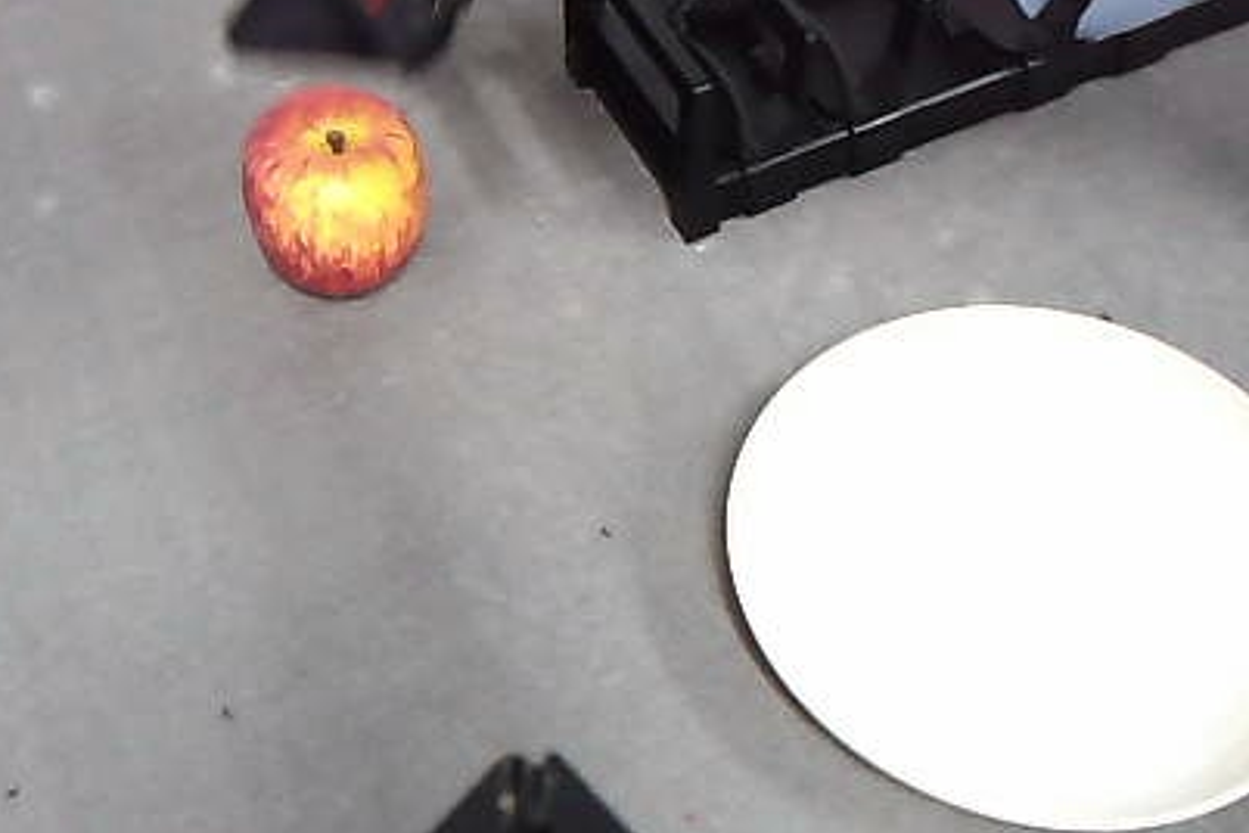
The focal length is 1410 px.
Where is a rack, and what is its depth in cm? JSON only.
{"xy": [778, 79], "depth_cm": 59.7}
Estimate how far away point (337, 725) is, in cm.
47.2
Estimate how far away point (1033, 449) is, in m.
0.502
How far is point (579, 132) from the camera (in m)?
0.614
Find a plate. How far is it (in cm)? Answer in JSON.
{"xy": [1042, 564], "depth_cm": 47.9}
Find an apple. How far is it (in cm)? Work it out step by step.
Location: (337, 191)
Opposite edges: (335, 88), (335, 296)
Apparent size = 296 - 88 = 208 px
Physical size: about 7.8 cm
Distance = focal length * physical size / apparent size = 1410 * 7.8 / 208 = 52.9 cm
